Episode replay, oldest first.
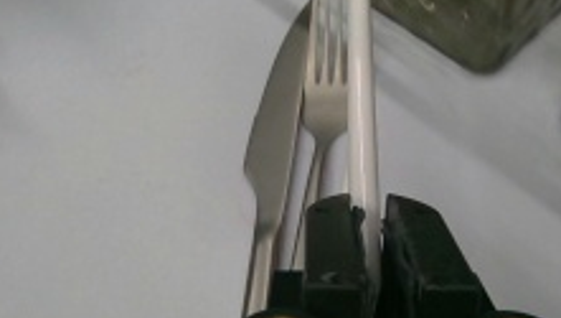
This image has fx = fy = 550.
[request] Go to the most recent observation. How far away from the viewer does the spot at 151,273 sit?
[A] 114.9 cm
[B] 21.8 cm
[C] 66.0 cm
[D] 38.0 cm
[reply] [B] 21.8 cm
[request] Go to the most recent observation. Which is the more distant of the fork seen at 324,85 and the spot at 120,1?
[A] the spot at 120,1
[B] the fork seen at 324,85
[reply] [A] the spot at 120,1
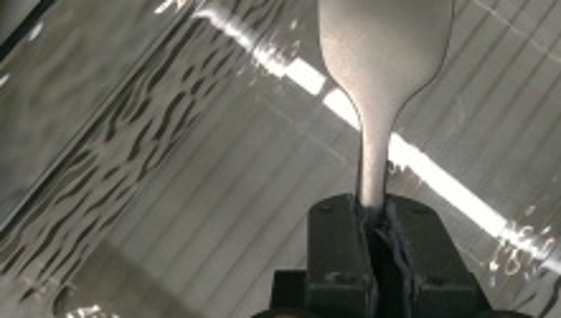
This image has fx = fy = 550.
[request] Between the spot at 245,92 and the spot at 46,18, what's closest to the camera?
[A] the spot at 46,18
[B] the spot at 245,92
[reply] [A] the spot at 46,18
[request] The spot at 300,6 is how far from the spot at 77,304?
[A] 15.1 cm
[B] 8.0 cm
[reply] [A] 15.1 cm
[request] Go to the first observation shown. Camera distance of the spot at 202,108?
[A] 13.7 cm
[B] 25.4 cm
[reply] [B] 25.4 cm
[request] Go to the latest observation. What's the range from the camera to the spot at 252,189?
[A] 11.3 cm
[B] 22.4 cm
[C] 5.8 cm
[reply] [B] 22.4 cm
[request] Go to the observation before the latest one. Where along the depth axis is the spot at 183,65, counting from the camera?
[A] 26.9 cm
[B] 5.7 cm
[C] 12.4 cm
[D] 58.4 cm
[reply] [A] 26.9 cm
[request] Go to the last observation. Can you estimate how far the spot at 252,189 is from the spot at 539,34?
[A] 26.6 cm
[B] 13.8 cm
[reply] [B] 13.8 cm
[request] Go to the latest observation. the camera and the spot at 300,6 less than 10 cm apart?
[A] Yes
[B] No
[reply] [B] No
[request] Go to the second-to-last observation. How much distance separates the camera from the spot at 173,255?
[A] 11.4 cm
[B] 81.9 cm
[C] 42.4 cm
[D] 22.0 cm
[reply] [D] 22.0 cm
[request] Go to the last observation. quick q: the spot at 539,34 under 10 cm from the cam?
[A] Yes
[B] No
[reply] [B] No
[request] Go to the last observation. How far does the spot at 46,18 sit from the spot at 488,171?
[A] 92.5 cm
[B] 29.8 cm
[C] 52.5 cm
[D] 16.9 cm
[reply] [D] 16.9 cm
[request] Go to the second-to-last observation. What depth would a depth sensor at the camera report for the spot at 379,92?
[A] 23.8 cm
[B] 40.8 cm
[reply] [A] 23.8 cm
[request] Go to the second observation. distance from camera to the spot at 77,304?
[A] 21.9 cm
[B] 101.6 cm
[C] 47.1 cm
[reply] [A] 21.9 cm
